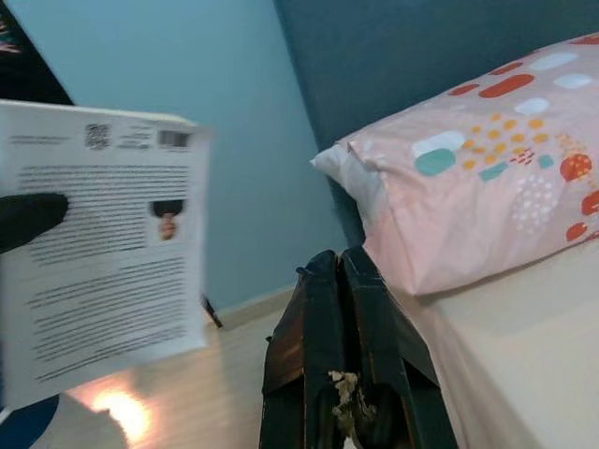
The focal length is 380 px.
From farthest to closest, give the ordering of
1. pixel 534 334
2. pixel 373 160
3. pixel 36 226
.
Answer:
pixel 373 160
pixel 534 334
pixel 36 226

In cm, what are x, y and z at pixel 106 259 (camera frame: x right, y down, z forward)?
(-11.7, 2.5, 23.1)

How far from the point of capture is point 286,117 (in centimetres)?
83.2

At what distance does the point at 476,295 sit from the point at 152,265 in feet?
1.356

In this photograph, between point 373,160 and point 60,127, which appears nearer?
point 60,127

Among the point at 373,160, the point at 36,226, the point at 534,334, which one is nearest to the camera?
the point at 36,226

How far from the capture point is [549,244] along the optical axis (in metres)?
0.465

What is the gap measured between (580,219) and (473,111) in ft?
0.675

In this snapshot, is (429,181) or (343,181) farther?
(343,181)

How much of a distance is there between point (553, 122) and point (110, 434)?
3.988 feet

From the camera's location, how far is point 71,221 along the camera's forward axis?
0.702 feet

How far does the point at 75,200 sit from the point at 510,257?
0.463 metres

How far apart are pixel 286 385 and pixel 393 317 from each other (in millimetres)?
25

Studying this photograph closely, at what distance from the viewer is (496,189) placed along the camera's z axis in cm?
46.0

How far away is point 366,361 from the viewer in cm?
6.6

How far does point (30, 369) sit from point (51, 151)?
4.99 inches

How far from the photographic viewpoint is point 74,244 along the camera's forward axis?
0.714ft

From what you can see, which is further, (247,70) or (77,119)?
(247,70)

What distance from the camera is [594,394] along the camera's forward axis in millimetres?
367

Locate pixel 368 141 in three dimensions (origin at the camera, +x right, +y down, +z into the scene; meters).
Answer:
(0.118, -0.128, 0.634)

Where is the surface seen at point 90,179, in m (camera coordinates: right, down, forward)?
(-0.117, -0.022, 0.215)

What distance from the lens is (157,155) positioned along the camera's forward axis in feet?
0.770

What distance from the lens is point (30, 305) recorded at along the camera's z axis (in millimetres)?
211
